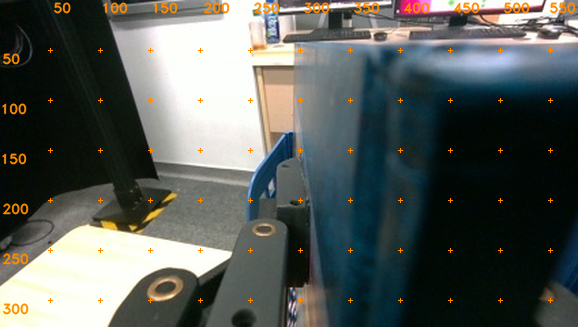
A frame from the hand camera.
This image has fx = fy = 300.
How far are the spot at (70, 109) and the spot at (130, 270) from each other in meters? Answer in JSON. {"value_m": 1.22}
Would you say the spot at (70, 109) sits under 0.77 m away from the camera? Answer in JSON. {"value": false}
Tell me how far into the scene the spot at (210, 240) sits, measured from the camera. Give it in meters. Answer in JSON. {"value_m": 1.35}
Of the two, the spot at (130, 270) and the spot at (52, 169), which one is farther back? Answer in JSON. {"value": "spot at (52, 169)"}
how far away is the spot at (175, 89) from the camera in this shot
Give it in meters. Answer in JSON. {"value_m": 1.58}
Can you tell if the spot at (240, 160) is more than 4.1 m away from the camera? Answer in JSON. {"value": false}
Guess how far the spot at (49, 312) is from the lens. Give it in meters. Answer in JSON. {"value_m": 0.43}
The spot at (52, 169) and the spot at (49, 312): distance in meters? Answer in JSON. {"value_m": 1.31}
